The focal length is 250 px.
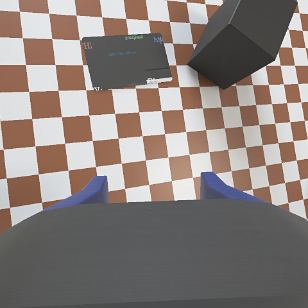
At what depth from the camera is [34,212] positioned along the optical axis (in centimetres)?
22.0

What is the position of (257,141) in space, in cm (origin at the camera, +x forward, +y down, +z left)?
(30.3, -1.5, -12.5)

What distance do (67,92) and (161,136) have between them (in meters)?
0.102

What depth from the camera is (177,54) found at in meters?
0.279

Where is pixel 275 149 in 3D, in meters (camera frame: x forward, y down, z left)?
(0.310, -0.005, -0.151)

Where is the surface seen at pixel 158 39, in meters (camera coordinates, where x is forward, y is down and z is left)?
(0.273, -0.124, -0.005)

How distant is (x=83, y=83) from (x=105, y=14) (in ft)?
0.253

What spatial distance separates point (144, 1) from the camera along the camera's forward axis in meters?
0.272

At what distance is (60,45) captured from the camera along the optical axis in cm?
24.0

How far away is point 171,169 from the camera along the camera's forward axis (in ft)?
0.865

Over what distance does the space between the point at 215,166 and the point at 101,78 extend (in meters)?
0.152

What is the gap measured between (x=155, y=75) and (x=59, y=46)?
97 millimetres

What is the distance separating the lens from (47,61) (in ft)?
0.771

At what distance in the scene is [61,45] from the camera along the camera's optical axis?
0.240m

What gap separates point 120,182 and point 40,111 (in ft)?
0.321

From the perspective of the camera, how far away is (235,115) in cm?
29.6

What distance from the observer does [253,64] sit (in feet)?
0.773
